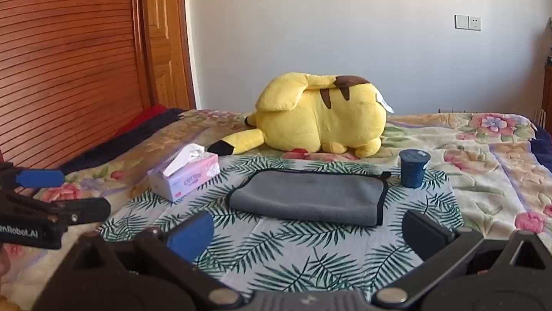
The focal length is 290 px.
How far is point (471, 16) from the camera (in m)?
1.345
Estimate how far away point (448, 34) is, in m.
1.433
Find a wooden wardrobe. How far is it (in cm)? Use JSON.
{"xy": [75, 79], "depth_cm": 64.9}
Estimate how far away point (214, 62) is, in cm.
190.1
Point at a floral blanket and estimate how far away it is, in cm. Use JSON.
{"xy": [504, 192], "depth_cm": 52.7}
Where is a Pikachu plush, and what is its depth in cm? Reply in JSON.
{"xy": [308, 112], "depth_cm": 77.4}
